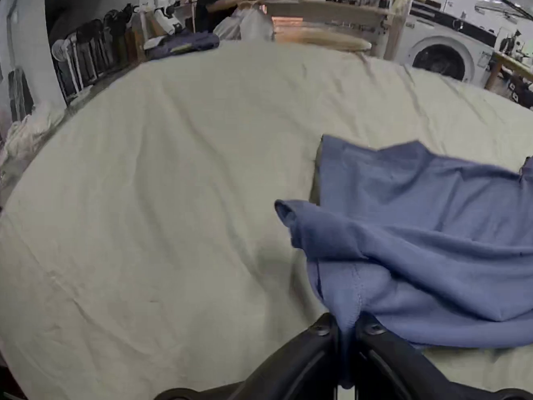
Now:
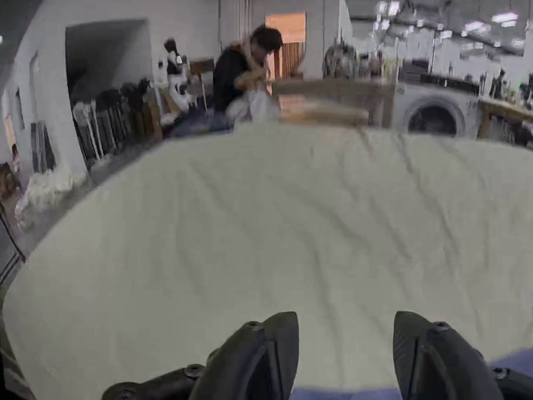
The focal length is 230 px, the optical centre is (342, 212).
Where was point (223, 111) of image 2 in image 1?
[211, 30]
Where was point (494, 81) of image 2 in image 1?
[507, 39]
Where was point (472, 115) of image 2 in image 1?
[483, 66]
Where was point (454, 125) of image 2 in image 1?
[462, 71]
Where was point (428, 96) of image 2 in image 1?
[440, 36]
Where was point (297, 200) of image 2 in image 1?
[283, 125]
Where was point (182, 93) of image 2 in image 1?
[169, 16]
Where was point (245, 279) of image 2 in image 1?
[212, 224]
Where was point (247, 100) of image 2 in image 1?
[238, 17]
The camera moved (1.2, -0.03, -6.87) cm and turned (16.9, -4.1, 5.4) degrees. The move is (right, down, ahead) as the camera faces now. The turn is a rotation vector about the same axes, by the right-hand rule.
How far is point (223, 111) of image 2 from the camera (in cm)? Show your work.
Match in image 1: (211, 30)
Lens distortion: too large to triangulate
Estimated depth ≈ 143.8 cm
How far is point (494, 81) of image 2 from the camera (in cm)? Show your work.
Match in image 1: (507, 39)
Lens distortion: too large to triangulate
Estimated depth ≈ 505.1 cm
